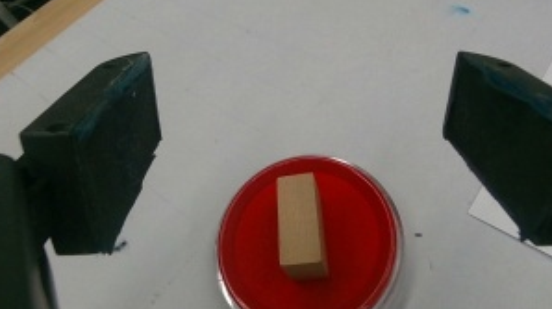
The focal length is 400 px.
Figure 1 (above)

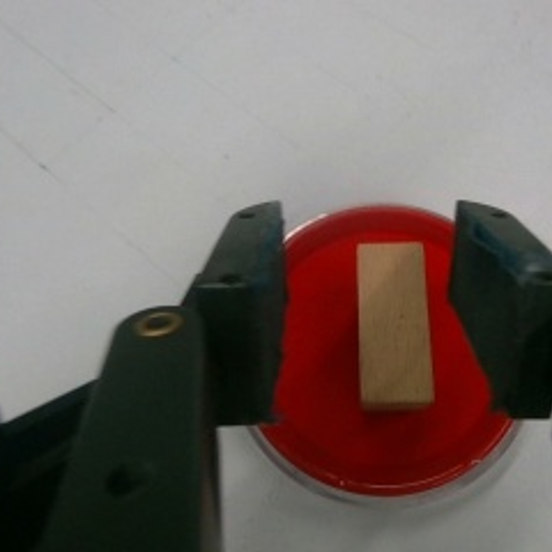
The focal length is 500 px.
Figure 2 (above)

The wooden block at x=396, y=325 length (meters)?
0.034
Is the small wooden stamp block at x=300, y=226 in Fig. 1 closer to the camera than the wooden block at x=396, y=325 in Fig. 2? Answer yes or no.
no
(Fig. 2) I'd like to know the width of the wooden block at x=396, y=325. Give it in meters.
0.014
